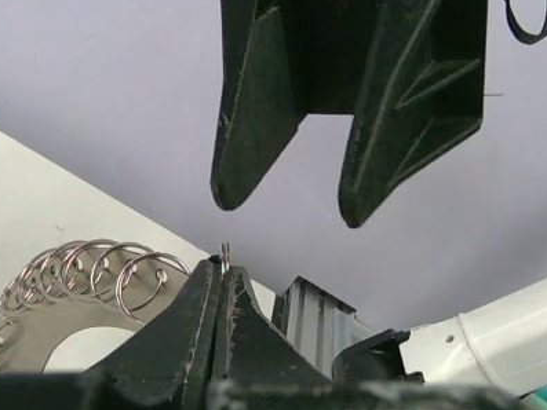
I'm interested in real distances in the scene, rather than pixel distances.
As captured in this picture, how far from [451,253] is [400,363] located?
0.325 meters

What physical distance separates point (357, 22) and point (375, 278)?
553 millimetres

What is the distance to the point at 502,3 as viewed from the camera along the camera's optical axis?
566mm

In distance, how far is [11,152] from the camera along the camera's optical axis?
0.603m

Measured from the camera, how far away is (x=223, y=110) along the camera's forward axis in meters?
0.175

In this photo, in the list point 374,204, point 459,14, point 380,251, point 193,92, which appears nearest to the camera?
point 374,204

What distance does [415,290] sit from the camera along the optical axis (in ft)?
2.357

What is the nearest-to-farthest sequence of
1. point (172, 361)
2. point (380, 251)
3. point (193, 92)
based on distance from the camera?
point (172, 361) → point (193, 92) → point (380, 251)

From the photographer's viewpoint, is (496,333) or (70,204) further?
(70,204)

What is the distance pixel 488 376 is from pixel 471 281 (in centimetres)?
35.4

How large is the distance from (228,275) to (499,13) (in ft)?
1.791

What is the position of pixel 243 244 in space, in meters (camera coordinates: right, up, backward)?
(-0.041, -0.052, -0.714)

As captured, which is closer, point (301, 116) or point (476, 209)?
point (301, 116)

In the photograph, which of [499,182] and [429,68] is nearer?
[429,68]

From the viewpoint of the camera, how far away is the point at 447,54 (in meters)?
0.189

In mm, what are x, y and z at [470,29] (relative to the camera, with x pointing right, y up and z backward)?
(65, 58, -182)

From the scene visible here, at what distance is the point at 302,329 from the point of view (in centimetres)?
64.4

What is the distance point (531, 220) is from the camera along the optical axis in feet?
2.172

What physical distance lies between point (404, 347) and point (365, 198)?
28.0cm

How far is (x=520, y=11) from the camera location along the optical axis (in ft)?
1.835

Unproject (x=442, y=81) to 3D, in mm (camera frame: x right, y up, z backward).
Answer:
(56, 41, -182)

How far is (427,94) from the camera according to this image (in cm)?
17.7

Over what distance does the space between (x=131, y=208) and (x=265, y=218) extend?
0.582 feet
